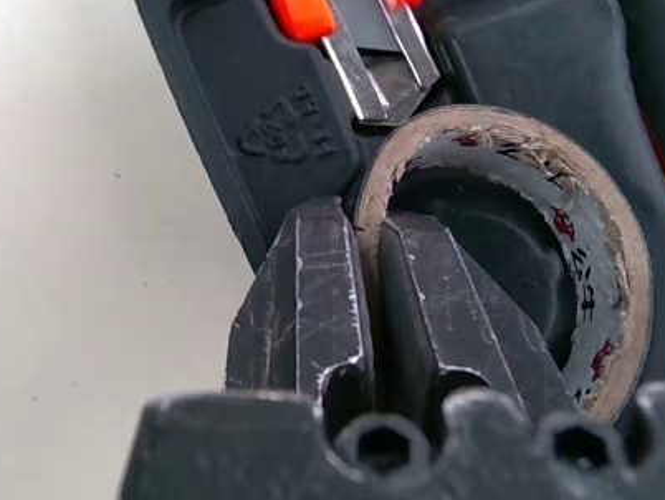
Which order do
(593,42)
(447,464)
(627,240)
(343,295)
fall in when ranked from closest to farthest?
(447,464), (343,295), (627,240), (593,42)

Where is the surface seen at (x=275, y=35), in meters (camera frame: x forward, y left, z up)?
(0.116, 0.010, 0.039)

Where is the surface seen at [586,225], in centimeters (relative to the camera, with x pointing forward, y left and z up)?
(10.8, -4.1, 0.4)

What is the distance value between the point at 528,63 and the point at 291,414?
0.096 meters

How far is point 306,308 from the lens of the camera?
2.74 inches

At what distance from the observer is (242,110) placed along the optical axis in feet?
0.375

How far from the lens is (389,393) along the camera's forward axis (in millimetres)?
74

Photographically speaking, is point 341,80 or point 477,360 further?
point 341,80

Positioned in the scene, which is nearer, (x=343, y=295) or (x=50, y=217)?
(x=343, y=295)

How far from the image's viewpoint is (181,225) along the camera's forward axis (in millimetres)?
138

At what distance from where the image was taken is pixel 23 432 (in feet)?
0.434

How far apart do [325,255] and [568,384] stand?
0.054m

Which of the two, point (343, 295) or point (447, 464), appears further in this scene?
point (343, 295)

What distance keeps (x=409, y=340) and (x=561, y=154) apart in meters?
0.053

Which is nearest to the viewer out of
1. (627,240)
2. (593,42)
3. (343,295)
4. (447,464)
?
(447,464)

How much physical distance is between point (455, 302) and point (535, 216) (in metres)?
0.052

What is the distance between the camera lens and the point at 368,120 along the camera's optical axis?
0.393 ft

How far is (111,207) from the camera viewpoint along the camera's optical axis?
13.7cm

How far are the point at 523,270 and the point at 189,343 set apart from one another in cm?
6.8

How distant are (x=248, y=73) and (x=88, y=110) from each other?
0.144 ft

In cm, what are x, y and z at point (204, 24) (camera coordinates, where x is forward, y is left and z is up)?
(11.4, 2.3, 4.0)

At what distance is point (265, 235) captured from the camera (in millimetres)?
112

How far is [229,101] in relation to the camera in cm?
11.4
